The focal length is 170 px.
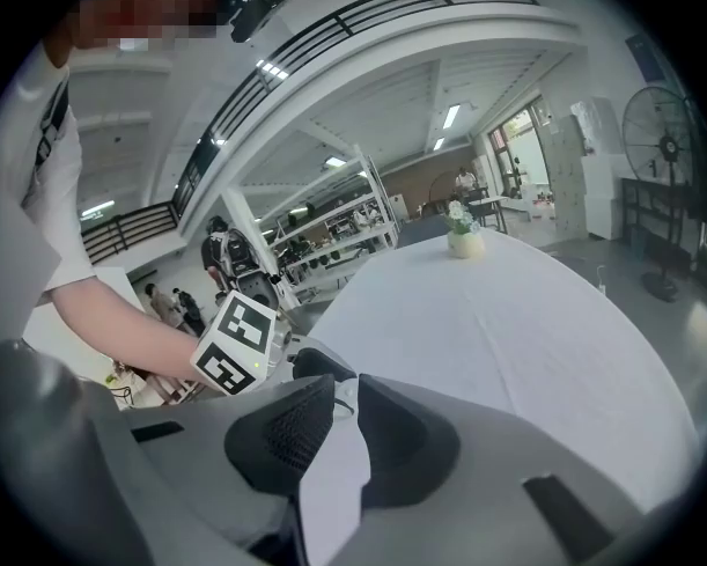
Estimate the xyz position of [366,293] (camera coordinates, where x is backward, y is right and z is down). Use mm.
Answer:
(-570, 42, 35)

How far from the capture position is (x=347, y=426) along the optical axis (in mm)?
193

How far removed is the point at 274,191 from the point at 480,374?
4.930 meters

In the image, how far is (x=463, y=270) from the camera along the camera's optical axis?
17.47 inches

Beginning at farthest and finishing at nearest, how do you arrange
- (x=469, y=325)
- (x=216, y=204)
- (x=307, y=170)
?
1. (x=307, y=170)
2. (x=216, y=204)
3. (x=469, y=325)

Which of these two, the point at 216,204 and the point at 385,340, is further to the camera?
the point at 216,204

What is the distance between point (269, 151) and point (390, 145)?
370.0cm

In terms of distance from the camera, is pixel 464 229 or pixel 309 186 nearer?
pixel 464 229

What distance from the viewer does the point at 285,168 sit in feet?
10.927

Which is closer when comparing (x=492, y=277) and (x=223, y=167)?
(x=492, y=277)

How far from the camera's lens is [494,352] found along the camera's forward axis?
20.2 centimetres

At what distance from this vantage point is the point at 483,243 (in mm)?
484

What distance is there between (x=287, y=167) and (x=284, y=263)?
7.682 ft

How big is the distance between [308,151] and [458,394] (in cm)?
420.1

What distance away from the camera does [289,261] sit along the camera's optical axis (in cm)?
278.8

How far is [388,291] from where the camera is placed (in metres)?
0.520

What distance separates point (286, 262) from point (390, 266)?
2.485 m

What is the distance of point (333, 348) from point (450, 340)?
238mm

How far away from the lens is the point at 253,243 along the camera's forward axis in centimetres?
264.3

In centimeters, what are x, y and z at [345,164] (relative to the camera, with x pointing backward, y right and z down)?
(-182.0, -8.7, -138.8)

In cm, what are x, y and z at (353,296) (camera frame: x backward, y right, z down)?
(-58.3, 0.0, 4.7)

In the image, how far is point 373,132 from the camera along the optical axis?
3.193 meters

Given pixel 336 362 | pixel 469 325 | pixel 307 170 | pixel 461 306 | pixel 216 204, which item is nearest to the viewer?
pixel 336 362
